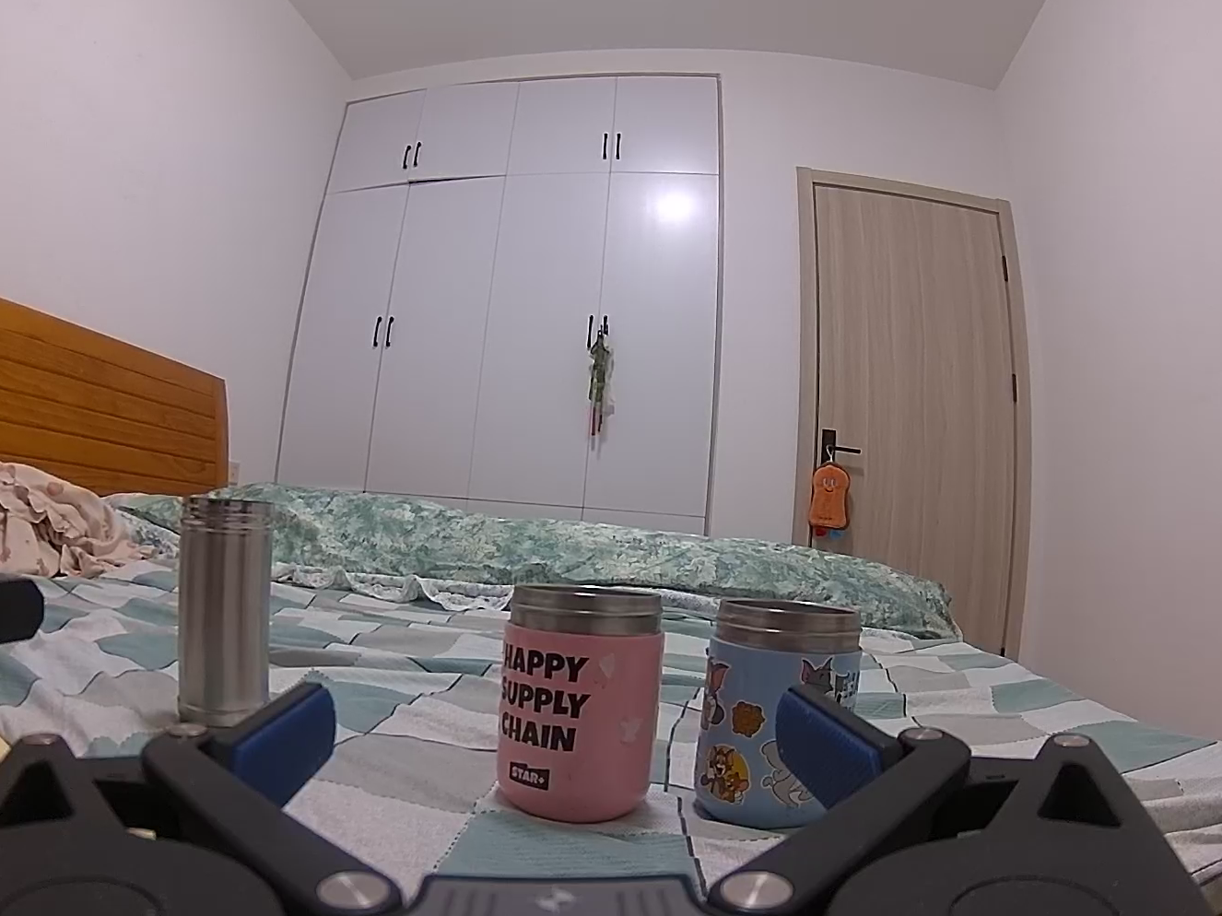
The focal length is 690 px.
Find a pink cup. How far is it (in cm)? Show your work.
Position in the image: (584, 650)
Edges: (502, 699), (657, 709)
Span in pixels = √((657 − 502)² + (709 − 699)²) = 155 px
Real span ≈ 7.6 cm
Distance from the camera = focal length × real span ÷ span in pixels = 690 × 7.6 ÷ 155 = 33.8 cm
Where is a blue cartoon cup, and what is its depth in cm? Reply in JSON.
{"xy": [769, 645], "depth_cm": 31.6}
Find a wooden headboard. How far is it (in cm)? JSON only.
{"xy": [11, 400], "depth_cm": 128.5}
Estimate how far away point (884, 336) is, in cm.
225.9
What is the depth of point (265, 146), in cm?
226.6
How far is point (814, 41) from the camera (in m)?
2.251
